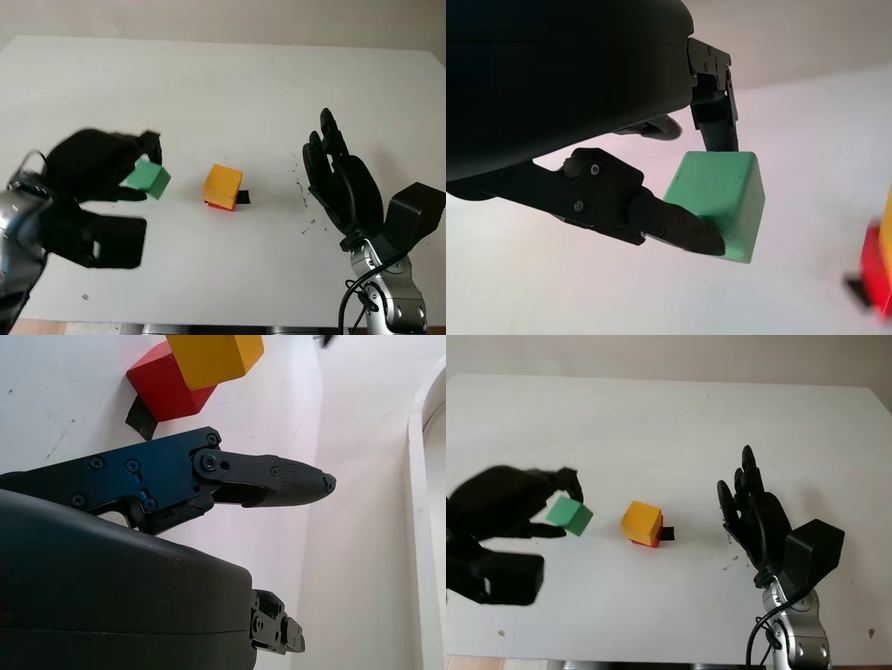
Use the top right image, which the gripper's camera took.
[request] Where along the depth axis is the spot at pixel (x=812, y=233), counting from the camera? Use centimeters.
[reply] It's roughly 24.9 centimeters from the lens.
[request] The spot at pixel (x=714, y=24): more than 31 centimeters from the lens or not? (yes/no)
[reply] Yes.
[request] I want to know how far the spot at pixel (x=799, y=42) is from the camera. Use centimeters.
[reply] About 46.9 centimeters.
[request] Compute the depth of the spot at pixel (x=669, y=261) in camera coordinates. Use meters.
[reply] Somewhere near 0.257 meters.
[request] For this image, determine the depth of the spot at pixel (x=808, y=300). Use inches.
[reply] Around 7.9 inches.
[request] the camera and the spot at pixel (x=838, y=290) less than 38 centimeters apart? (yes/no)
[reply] Yes.
